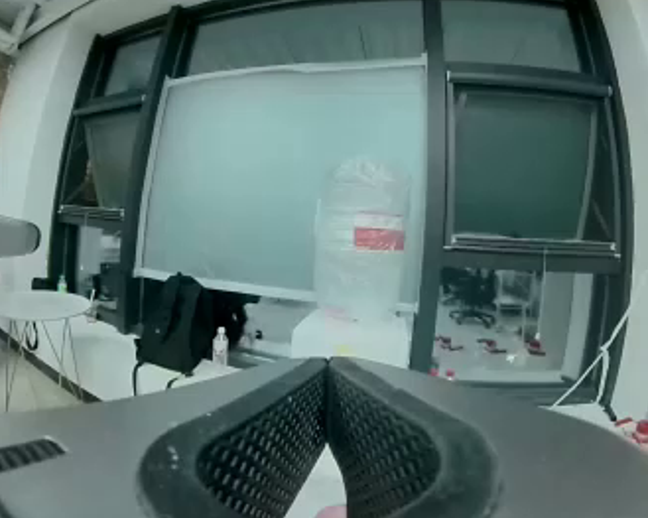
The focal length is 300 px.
What is the distance between the camera and the surface at column 231, row 363? Reply in plain English.
Answer:
The surface at column 231, row 363 sits 1.48 m from the camera.
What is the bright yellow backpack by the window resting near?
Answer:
The backpack by the window is black, not yellow, and it's near a small bottle.
The bottle at pixel column 365, row 241 is less than 1 m from camera, true? True or false?
Answer:
True
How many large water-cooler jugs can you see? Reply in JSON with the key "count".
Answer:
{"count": 1}
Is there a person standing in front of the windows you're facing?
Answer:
No, nobody is there.
